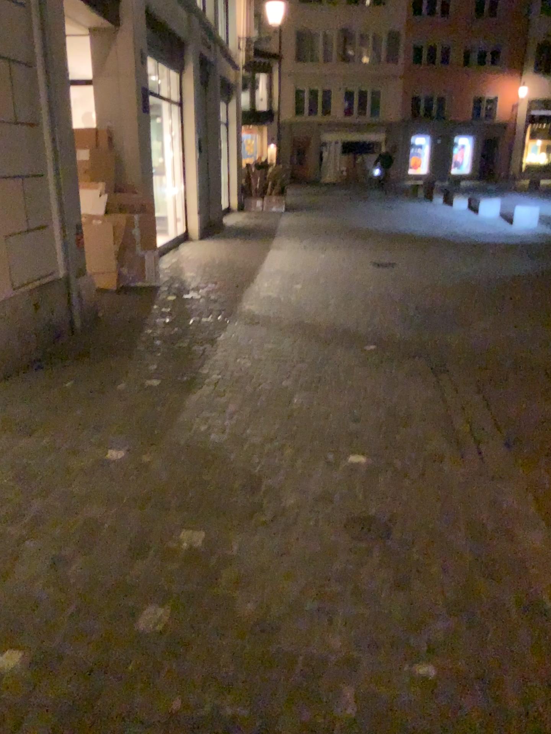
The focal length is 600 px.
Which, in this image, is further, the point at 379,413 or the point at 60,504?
the point at 379,413

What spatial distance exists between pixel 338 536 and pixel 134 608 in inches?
32.1

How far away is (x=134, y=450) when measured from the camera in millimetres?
2998

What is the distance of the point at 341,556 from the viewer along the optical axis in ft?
7.29

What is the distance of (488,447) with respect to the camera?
315cm

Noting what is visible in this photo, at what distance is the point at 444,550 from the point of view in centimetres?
227

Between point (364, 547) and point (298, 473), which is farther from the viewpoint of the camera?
point (298, 473)

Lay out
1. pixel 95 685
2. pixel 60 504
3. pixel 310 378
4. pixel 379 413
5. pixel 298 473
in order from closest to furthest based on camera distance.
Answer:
1. pixel 95 685
2. pixel 60 504
3. pixel 298 473
4. pixel 379 413
5. pixel 310 378

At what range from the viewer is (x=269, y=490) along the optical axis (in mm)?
2664

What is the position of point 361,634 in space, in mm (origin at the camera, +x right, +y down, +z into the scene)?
(268, 846, 1860)

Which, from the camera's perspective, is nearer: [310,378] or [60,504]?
[60,504]

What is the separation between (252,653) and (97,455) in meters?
1.45

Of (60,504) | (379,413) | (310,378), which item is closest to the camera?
(60,504)

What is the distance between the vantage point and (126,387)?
12.6ft

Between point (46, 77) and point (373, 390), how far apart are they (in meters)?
3.13

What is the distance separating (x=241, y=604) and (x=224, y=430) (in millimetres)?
1375

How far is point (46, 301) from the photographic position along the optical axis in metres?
4.41

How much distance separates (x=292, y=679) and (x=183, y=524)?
84 centimetres

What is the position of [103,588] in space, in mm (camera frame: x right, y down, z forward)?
(-570, 763, 2014)

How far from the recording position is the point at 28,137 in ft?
13.4

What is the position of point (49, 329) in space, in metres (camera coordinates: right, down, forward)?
(-1.67, -0.22, 4.48)

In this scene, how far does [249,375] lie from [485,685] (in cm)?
263

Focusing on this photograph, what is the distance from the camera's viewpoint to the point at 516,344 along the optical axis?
4836mm
